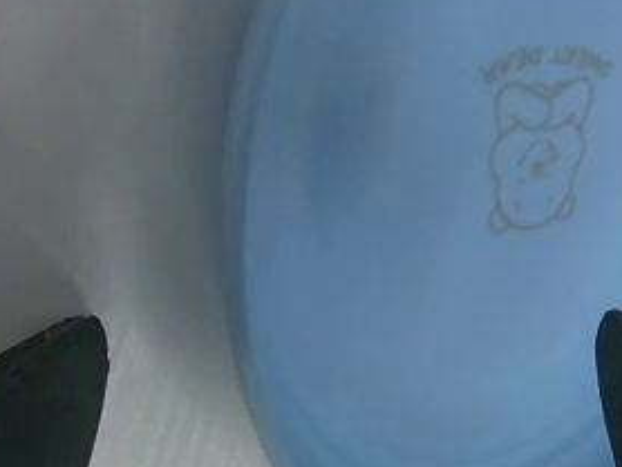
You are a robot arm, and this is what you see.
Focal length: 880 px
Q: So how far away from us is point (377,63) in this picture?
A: About 15.8 cm from the camera.
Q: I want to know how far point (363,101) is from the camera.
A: It's about 15.8 cm away.
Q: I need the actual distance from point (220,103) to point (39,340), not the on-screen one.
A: I'd say 4.9 cm.
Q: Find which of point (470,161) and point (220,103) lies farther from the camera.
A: I'd go with point (470,161).
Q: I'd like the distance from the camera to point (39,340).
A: Approximately 12.9 cm.
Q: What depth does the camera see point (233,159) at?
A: Looks like 14.6 cm.
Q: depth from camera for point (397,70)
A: Maybe 16.1 cm.
